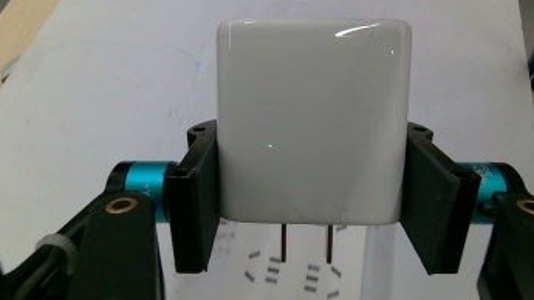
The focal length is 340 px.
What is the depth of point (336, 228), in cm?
23.2
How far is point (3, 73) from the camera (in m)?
0.362
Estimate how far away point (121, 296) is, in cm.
4.5
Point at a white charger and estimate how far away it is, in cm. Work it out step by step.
Pixel: (314, 73)
Endpoints: (314, 20), (314, 223)
Apparent span = 223 - 20 = 203 px
Actual span: about 4.8 cm
Depth = focal length * actual span / apparent span = 340 * 4.8 / 203 = 8.0 cm
